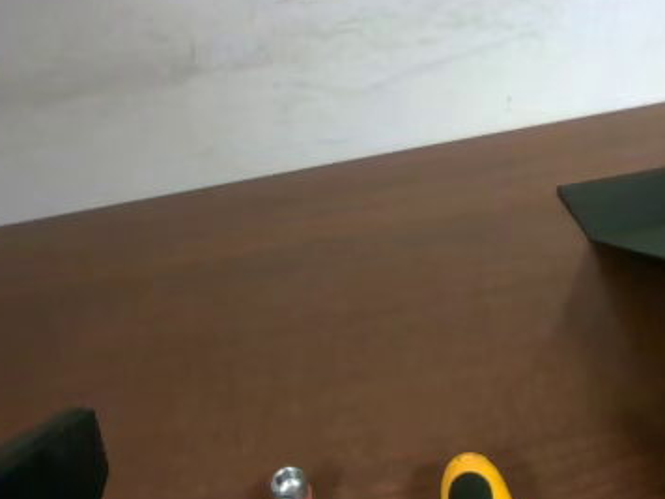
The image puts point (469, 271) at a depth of 42.1 centimetres.
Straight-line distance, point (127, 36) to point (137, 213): 16.9 centimetres.
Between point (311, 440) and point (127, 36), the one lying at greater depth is point (127, 36).
